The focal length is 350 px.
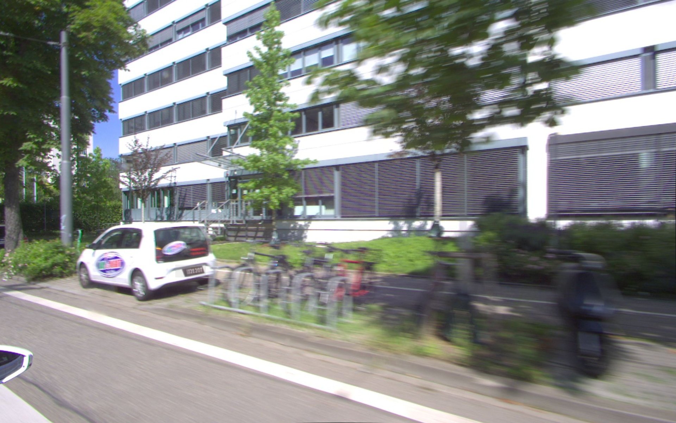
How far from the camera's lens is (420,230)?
49.6ft

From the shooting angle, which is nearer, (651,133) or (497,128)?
(497,128)

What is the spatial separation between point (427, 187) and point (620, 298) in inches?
371

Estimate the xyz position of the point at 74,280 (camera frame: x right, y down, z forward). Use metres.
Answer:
(-6.87, 1.56, 9.00)

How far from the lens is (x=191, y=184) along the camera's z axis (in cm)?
2642

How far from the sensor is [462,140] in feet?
13.6

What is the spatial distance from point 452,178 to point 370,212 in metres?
4.02

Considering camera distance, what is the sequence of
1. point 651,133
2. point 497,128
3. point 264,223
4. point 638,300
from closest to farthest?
point 497,128 → point 638,300 → point 651,133 → point 264,223

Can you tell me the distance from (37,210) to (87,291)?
31.2 meters

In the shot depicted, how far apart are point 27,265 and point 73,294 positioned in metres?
4.06

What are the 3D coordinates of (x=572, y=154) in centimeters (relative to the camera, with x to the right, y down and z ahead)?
(913, -238, 1347)

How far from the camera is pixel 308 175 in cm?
1884

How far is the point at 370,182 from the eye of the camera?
16.7 meters

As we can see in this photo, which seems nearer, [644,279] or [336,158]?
[644,279]

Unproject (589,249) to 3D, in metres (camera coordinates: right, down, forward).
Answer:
(5.51, 0.67, 7.60)

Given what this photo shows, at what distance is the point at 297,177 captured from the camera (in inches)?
757

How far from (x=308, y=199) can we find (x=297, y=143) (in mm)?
3923

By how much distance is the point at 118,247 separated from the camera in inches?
285

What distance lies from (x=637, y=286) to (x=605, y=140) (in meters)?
8.75

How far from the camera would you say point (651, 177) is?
1248 centimetres

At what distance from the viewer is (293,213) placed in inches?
764

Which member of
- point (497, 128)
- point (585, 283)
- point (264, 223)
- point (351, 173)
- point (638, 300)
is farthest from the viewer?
point (264, 223)

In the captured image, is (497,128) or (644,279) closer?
(497,128)
